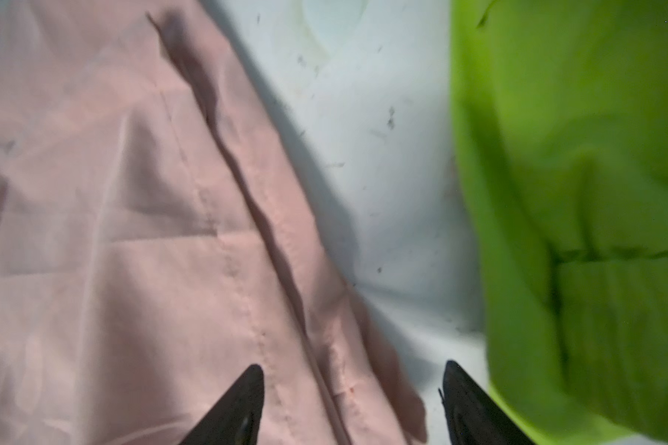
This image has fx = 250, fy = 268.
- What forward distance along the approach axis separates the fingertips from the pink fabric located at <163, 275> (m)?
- Approximately 0.043 m.
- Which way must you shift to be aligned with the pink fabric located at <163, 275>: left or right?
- Left.
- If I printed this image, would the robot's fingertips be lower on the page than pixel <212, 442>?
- No.
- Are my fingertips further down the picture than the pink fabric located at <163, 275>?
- Yes.
